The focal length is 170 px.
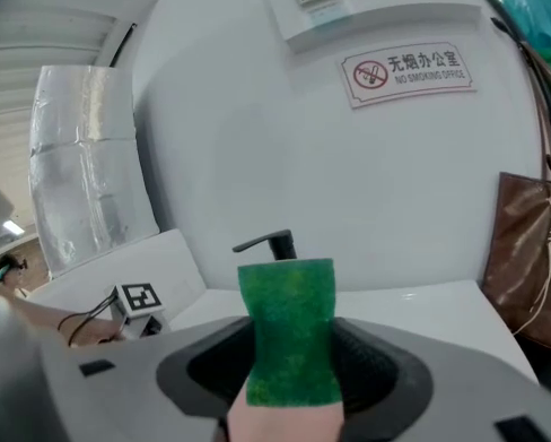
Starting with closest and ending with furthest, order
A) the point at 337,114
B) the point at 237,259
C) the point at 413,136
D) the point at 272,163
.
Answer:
the point at 413,136 < the point at 337,114 < the point at 272,163 < the point at 237,259

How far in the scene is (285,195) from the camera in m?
0.38

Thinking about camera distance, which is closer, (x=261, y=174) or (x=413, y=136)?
(x=413, y=136)

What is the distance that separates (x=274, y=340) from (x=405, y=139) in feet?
1.16

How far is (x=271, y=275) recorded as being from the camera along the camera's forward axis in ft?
0.34

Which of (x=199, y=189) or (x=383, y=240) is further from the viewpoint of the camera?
(x=199, y=189)

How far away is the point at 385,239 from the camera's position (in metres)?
0.29

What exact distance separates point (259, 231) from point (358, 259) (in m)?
0.24

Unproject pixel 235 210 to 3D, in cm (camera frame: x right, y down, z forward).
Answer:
(-10.6, -2.7, 44.7)

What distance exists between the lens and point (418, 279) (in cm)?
26.5

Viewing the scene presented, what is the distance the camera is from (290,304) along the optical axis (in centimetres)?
9.9

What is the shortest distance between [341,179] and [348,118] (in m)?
0.12

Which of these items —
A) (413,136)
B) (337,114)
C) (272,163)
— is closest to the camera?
(413,136)

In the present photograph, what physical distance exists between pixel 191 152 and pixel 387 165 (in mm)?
516

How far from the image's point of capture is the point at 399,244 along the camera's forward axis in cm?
27.9

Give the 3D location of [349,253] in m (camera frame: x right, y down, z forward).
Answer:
(0.154, 0.068, 0.332)

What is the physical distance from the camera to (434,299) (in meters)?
0.21

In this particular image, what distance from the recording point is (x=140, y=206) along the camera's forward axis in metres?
0.49

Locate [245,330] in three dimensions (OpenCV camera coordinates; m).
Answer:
(-0.019, 0.066, 0.091)

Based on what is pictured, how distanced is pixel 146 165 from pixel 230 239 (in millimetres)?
531

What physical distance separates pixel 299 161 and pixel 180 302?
0.52m

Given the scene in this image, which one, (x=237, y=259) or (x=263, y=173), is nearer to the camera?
(x=263, y=173)

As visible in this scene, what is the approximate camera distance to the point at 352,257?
1.081 feet
